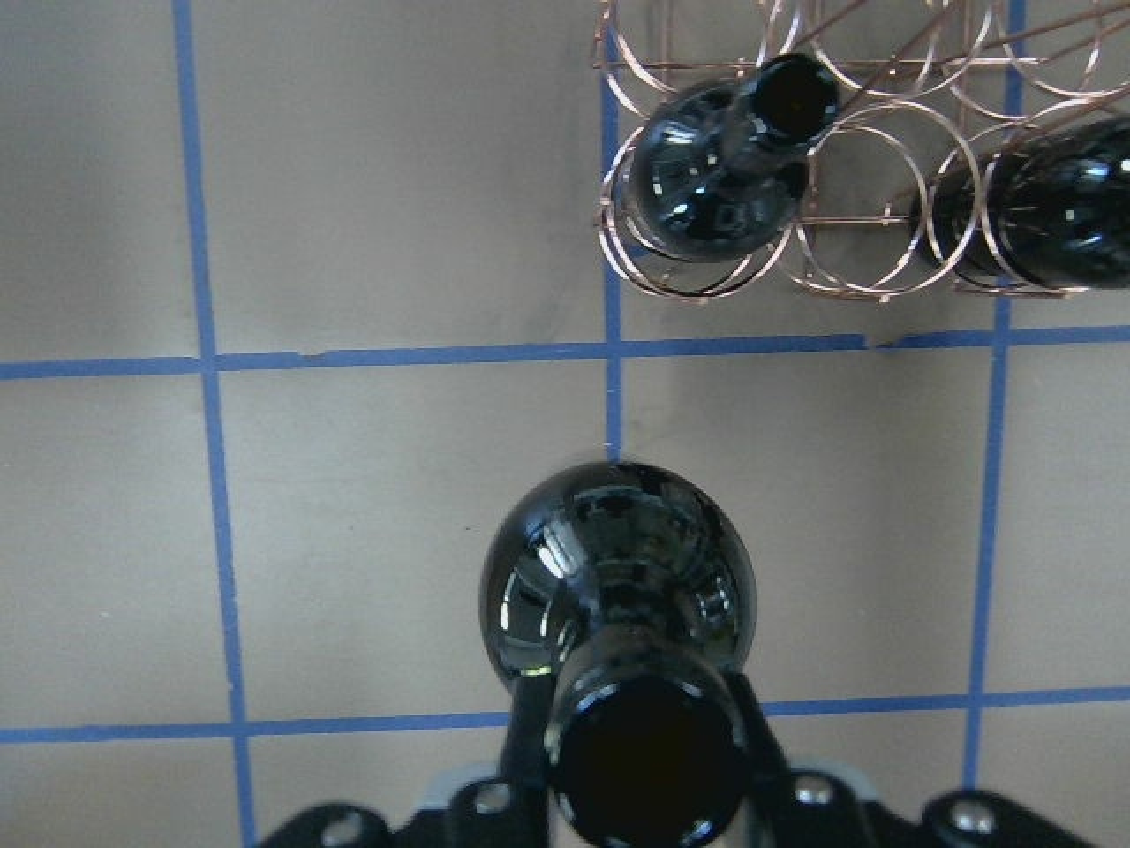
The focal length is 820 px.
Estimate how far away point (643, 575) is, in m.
0.189
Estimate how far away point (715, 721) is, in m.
0.121
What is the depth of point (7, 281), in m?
0.482
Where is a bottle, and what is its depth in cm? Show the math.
Pixel: (719, 172)
Edges: (651, 120), (805, 185)
Size in the image = sqrt((805 - 651)^2 + (185 - 120)^2) = 167 px
Real size: about 6.7 cm
Depth = focal length * real size / size in the image = 820 * 6.7 / 167 = 32.9 cm
